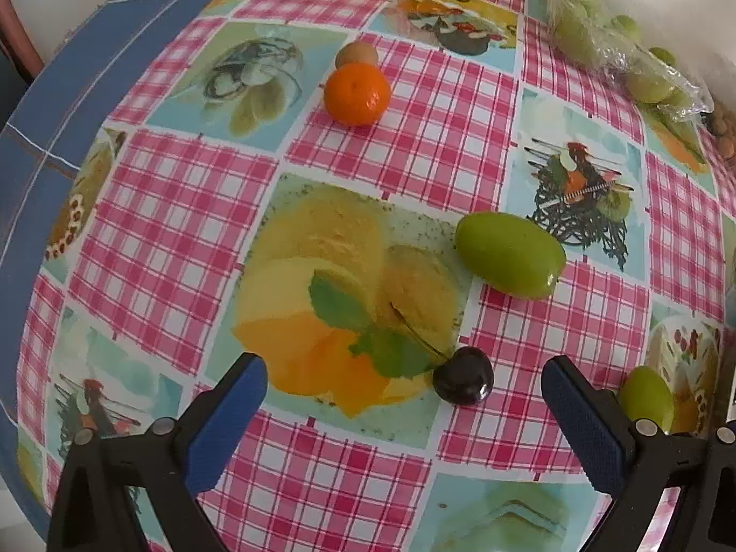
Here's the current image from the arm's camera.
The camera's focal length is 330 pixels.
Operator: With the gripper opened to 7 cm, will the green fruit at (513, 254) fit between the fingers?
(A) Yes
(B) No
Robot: (A)
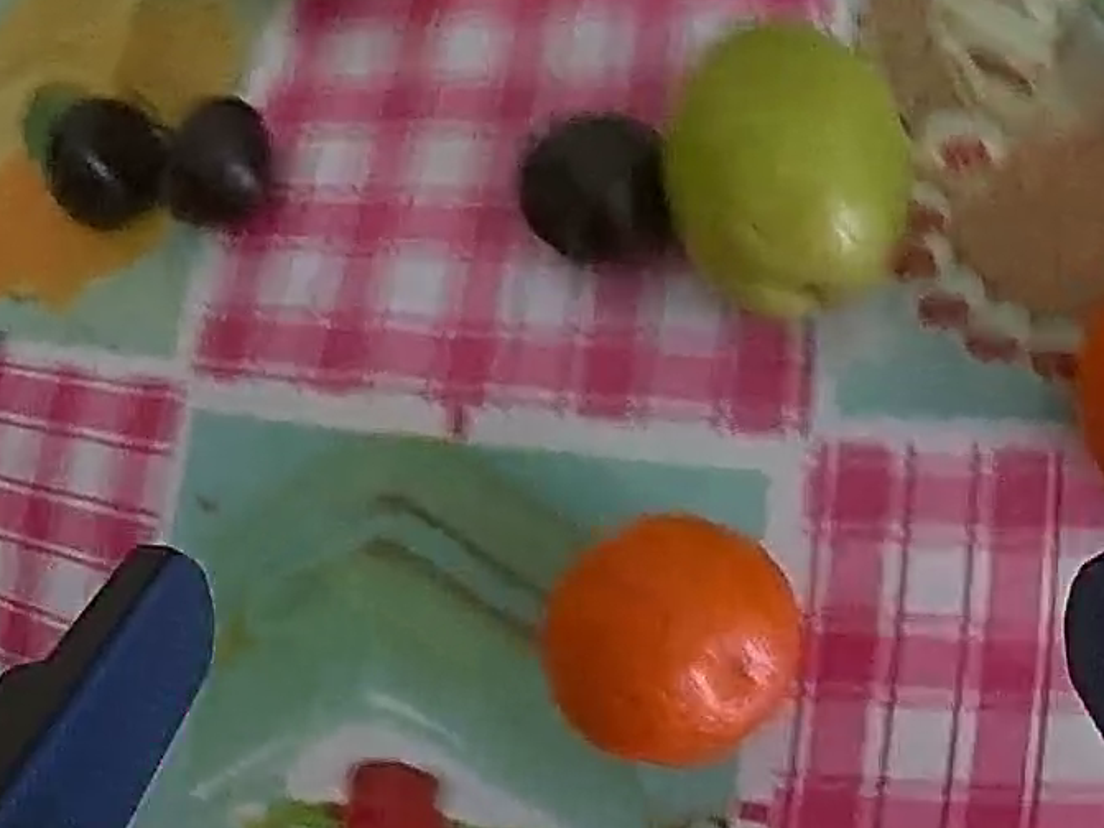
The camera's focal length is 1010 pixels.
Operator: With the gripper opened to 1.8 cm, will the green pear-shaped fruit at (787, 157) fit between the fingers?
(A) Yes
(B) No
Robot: (B)
